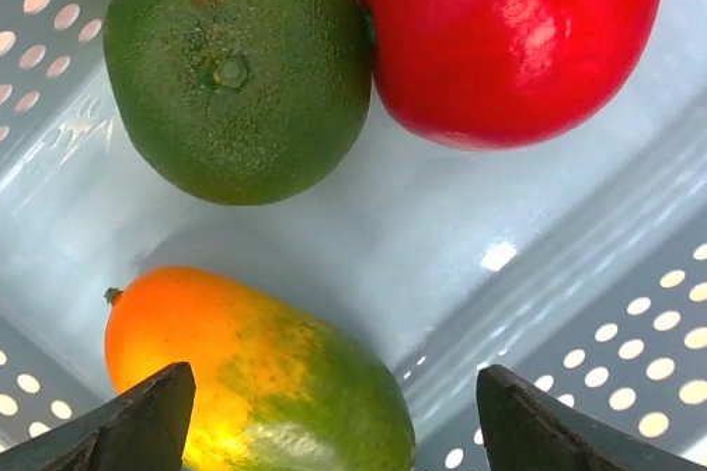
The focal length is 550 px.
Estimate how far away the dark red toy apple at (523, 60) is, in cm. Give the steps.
Real size ≈ 6.3 cm
Edge pixels: (376, 60), (638, 60)
Size in the image = 638 − 376 = 262 px
Depth = focal length × real size ÷ size in the image = 550 × 6.3 ÷ 262 = 13.2 cm
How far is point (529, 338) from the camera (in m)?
0.223
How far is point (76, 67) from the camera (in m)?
0.173
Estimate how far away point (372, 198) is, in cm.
20.4
